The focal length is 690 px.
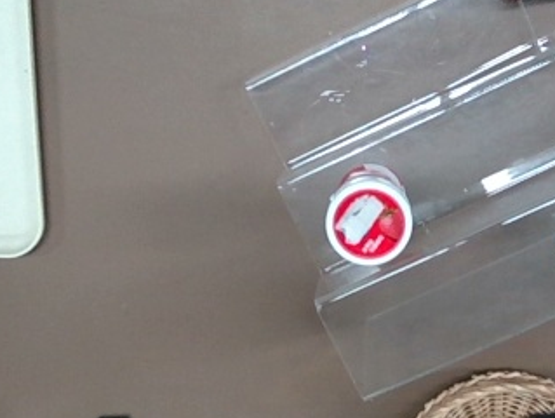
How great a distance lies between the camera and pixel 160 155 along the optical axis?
59.2cm

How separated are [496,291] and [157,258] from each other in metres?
0.286

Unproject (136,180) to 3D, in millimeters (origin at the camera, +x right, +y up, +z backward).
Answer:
(-116, 24, -599)

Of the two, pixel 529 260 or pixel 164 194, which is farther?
pixel 164 194

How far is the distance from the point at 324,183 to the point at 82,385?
11.35 inches

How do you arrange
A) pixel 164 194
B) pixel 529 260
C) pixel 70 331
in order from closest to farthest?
pixel 529 260, pixel 164 194, pixel 70 331

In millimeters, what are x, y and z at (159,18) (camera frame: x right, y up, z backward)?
(-93, 152, -566)

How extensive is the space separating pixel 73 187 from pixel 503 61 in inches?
14.52

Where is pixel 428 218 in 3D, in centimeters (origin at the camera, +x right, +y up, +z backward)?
(12.4, -0.8, -55.9)

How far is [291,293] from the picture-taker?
602 millimetres

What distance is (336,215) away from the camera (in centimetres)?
40.5

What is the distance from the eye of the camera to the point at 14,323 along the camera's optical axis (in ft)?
2.126

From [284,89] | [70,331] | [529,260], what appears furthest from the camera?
[70,331]

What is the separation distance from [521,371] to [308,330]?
18.8cm

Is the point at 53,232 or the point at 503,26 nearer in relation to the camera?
the point at 503,26

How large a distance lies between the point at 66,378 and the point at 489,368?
372 mm

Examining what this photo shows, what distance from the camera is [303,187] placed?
553mm

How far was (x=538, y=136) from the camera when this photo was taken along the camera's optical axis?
1.757 ft

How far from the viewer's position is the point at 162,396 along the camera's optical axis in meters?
0.640

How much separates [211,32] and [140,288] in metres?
0.227

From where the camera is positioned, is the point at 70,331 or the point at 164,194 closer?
the point at 164,194

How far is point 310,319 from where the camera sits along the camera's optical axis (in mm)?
604

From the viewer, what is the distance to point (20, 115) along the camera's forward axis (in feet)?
1.980
